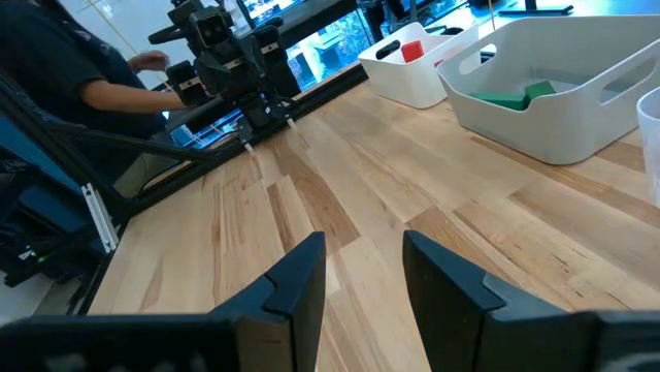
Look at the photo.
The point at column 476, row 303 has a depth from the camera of 62mm.
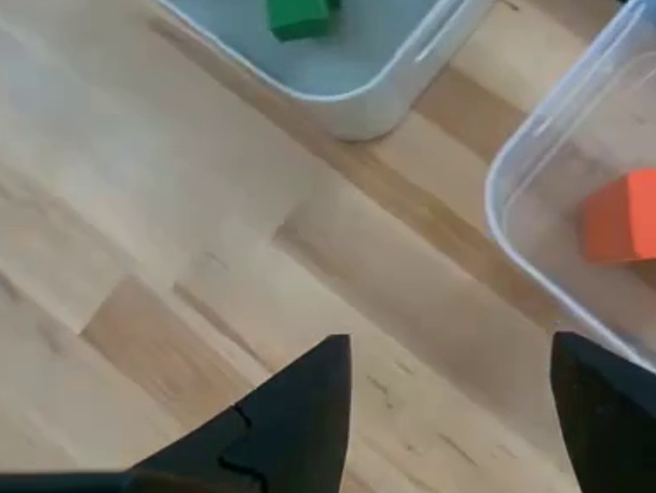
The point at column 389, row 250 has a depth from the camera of 251mm.
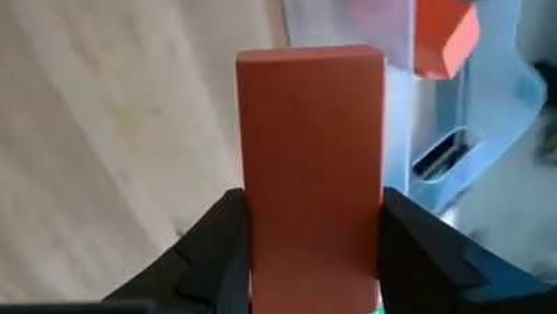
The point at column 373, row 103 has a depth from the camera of 87mm.
